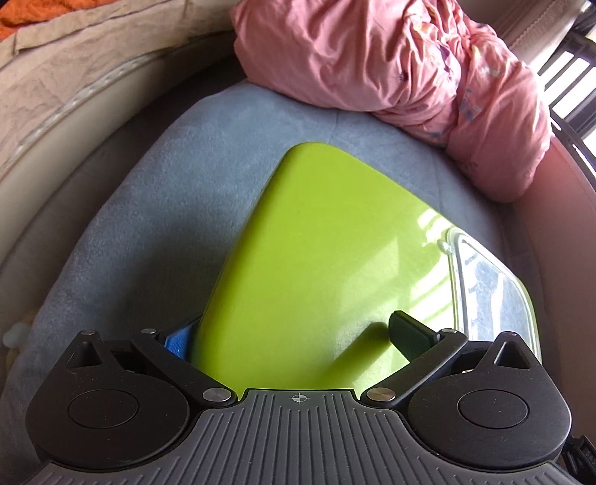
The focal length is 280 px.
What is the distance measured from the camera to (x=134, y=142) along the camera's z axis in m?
0.652

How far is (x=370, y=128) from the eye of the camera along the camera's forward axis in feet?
1.874

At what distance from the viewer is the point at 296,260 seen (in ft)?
0.476

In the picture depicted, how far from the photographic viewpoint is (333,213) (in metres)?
0.175

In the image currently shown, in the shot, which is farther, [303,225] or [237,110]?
[237,110]

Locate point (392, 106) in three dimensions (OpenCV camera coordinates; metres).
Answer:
(0.187, -0.275, 0.480)

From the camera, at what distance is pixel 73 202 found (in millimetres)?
504

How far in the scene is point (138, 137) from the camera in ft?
2.179

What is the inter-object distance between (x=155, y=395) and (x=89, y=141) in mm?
707

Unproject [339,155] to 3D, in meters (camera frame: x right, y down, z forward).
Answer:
(0.033, -0.072, 0.214)

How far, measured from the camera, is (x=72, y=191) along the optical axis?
0.510m

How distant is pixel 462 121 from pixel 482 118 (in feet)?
0.185

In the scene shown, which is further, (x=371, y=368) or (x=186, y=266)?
(x=186, y=266)

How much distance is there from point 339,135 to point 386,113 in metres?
0.177

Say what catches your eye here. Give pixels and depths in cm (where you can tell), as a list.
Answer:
- lime-green plastic bin (308,261): 14.8 cm
- dark railing (573,86)
- bunched pink quilt (390,62): 36.9 cm
- grey-blue cover (168,179): 28.5 cm
- clear lid (491,283)

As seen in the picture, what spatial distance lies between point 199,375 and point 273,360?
0.050 metres

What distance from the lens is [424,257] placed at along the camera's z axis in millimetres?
194

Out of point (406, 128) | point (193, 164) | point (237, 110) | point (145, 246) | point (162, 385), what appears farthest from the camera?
point (406, 128)
